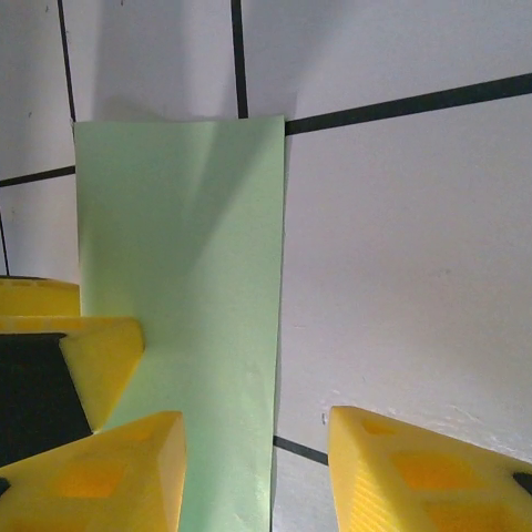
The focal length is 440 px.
In order to align with the paper seen at 191,255, should the arm translate left or right?
A. left
B. right
Answer:
A
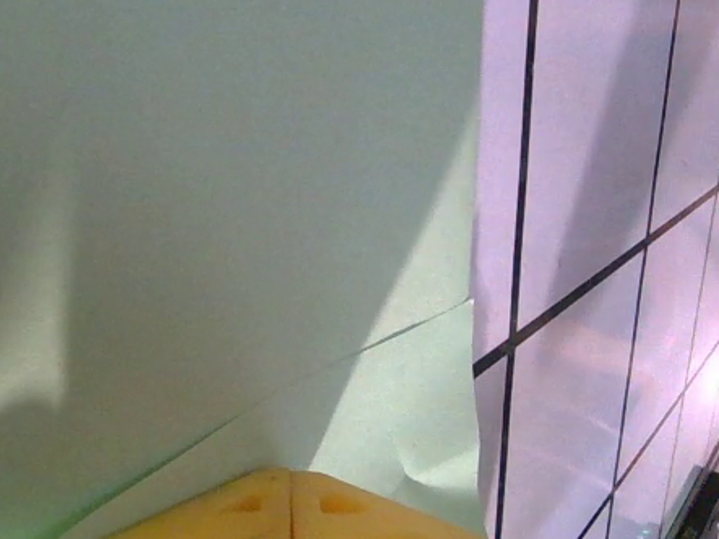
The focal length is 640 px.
In order to align with the paper seen at 114,120, should the arm translate left or right?
A. right
B. left
Answer:
B
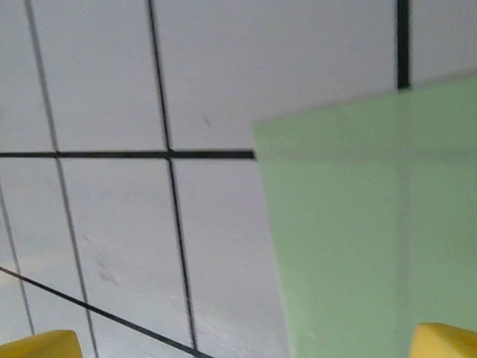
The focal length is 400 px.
In order to align with the paper seen at 417,216, should the arm translate left or right?
A. right
B. left
Answer:
A
